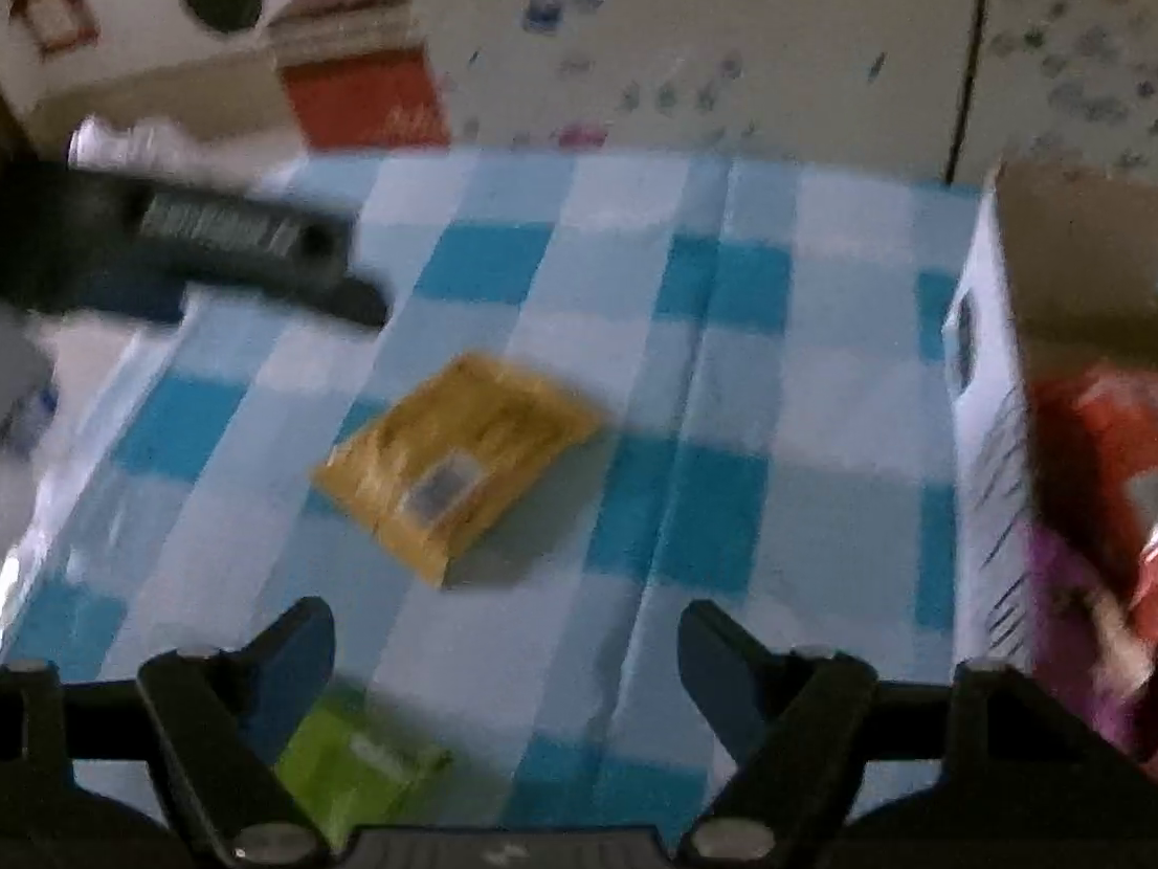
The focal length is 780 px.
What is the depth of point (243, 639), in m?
0.26
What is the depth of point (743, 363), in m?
0.29
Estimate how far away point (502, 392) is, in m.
0.29
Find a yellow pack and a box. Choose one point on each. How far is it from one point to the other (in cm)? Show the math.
Yellow pack: pixel (428, 474), depth ≈ 26.8 cm
Box: pixel (1086, 266), depth ≈ 22.9 cm
Offset in the image plane ≈ 25.6 cm
Depth offset = 26.8 - 22.9 = 3.9 cm
Total distance = sqrt(offset in the image plane^2 + depth offset^2) = sqrt(25.6^2 + 3.9^2) = 25.9 cm
